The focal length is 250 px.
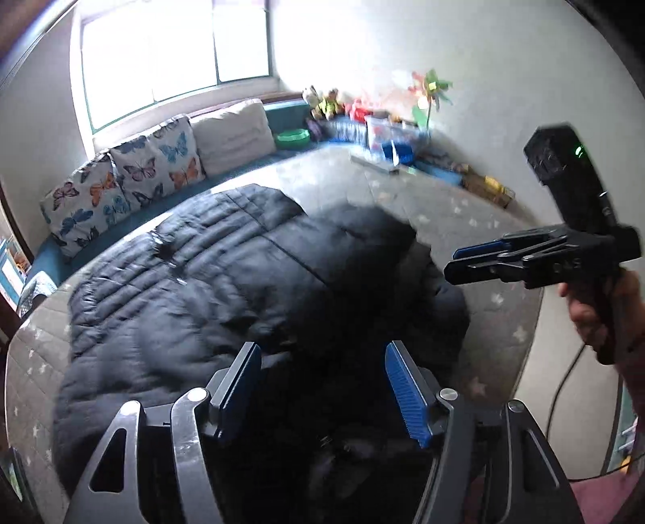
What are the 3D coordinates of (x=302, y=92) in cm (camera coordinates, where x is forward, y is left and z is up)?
(200.9, 24.0, 190.2)

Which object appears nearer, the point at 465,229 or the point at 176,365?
the point at 176,365

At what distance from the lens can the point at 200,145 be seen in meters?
1.351

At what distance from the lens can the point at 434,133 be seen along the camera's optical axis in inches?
57.09

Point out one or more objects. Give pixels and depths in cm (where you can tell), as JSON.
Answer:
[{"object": "grey star-quilted bed", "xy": [463, 201], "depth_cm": 44.4}, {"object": "green bowl", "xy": [292, 137], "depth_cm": 172.6}, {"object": "cable", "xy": [567, 373]}, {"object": "black puffer jacket", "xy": [194, 289]}, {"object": "beige cushion", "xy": [234, 133], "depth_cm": 146.5}]

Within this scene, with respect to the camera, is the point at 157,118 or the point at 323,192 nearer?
the point at 323,192

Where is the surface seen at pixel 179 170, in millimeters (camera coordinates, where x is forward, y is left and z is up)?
(1299, 947, 706)

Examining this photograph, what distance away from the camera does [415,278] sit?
21.5 centimetres

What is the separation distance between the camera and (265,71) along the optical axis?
2.120 meters

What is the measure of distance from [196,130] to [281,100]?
106.4cm

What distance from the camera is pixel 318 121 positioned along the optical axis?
1896mm

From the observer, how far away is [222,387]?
0.073 metres

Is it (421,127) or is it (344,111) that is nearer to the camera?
(421,127)

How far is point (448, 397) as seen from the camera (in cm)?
6.4

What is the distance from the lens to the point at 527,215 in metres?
1.217

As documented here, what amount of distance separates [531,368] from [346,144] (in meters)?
1.966

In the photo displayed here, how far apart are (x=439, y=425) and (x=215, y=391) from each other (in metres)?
0.071

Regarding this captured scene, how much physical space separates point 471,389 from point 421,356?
0.270ft
